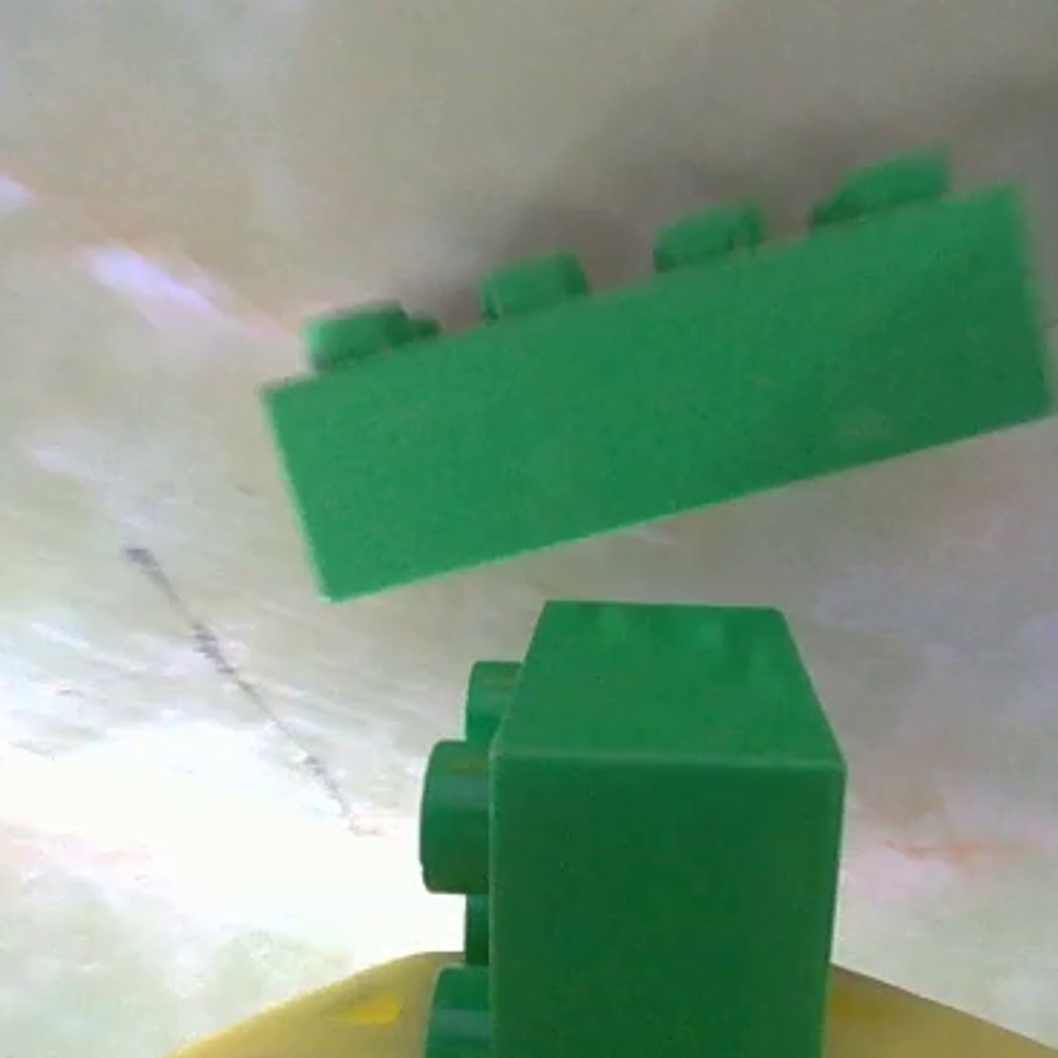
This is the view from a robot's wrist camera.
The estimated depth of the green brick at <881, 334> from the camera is 9.0 centimetres.
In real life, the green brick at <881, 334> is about 6.2 centimetres long.
